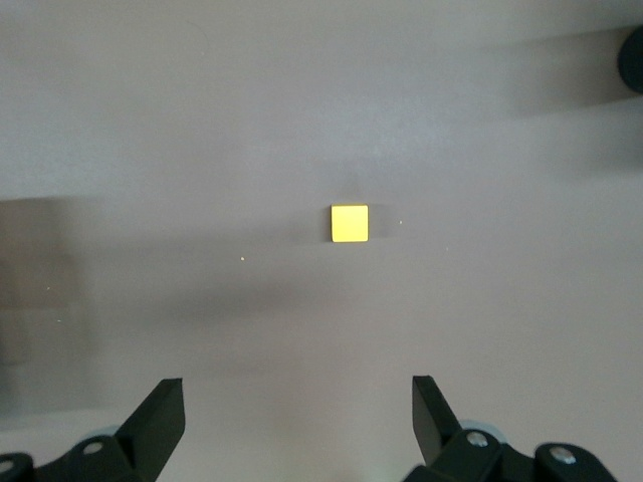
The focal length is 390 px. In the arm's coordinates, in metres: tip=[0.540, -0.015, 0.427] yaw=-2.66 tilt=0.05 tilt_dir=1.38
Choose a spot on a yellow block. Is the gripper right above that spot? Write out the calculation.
Yellow block: at (349, 218)
Going straight down, the gripper lands at: (323, 237)
Gap right in the image ≈ 0.038 m
Gap up in the image ≈ 0.031 m
Image right, in the arm's axes = (cos(yaw), sin(yaw)) = (cos(-2.66), sin(-2.66)) = (-0.886, -0.463)
Image up, in the arm's axes = (-sin(yaw), cos(yaw)) = (0.463, -0.886)
Move = gap right × image right + gap up × image up = 0.038 × (-0.886, -0.463) + 0.031 × (0.463, -0.886) = (-0.019, -0.045) m
Target = tip + move = (0.540, -0.015) + (-0.019, -0.045) = (0.521, -0.060) m
Distance to move = √((-0.019)² + (-0.045)²) = 0.049 m
Lined up (within 0.02 m)? 0.049 ≥ 0.02, so no
